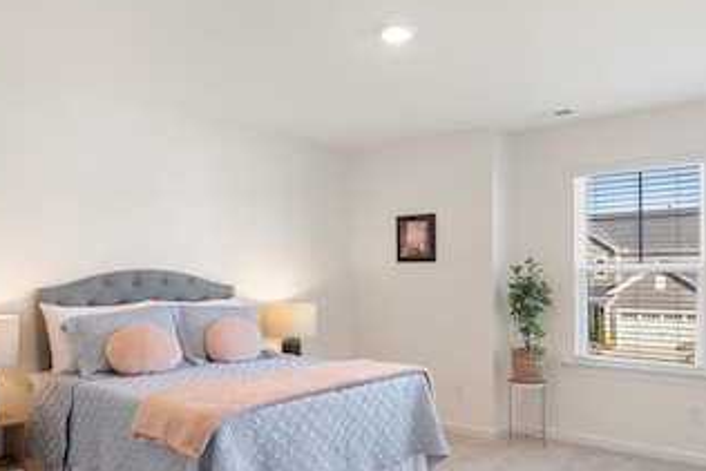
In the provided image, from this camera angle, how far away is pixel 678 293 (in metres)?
4.55

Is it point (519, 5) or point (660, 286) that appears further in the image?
point (660, 286)

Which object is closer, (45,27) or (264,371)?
(45,27)

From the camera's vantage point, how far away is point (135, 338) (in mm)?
3734

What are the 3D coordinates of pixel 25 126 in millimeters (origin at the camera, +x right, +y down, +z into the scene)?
(-1943, -642, 3975)

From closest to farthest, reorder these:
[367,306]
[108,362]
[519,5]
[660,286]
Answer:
[519,5] < [108,362] < [660,286] < [367,306]

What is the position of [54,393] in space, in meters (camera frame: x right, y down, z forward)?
(-1.62, 0.87, 3.53)

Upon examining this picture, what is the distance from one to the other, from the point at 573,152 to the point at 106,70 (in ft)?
10.9

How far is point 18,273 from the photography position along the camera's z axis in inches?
153

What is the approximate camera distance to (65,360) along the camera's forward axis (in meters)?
3.73

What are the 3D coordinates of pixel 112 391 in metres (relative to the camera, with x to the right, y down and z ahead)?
(-1.19, 0.78, 3.22)

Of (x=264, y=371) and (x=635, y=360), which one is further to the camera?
(x=635, y=360)

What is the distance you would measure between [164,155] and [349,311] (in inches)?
89.1

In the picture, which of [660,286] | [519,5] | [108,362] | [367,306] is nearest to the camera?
[519,5]

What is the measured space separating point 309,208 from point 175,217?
1335 millimetres

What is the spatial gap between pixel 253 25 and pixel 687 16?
1959 mm

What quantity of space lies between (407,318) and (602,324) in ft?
5.23

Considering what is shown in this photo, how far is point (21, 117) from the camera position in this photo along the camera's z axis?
13.0 feet

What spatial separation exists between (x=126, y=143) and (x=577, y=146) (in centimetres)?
327

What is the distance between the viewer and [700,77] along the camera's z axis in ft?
12.7

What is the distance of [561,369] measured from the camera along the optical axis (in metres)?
4.97

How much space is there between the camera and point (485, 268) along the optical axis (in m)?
5.15

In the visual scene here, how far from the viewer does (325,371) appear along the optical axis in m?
3.59
